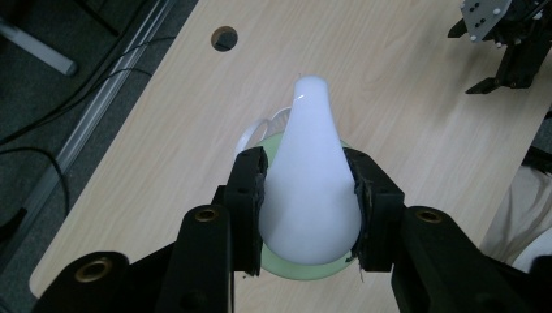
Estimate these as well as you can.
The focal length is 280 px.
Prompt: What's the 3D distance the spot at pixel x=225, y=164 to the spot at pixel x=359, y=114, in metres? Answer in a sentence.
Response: A straight line from the spot at pixel x=225, y=164 to the spot at pixel x=359, y=114 would be 0.234 m long.

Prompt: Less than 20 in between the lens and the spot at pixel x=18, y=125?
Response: no

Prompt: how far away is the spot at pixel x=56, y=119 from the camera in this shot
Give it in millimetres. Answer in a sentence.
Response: The z-distance from the camera to the spot at pixel x=56, y=119 is 1259 mm.

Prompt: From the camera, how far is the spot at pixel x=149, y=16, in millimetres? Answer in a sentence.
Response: The spot at pixel x=149, y=16 lies at roughly 1264 mm from the camera.

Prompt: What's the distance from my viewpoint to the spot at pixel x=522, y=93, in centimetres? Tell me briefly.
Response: The depth of the spot at pixel x=522, y=93 is 42.9 cm.

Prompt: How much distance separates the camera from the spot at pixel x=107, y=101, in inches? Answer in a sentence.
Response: From the viewpoint of this photo, the spot at pixel x=107, y=101 is 48.7 in away.

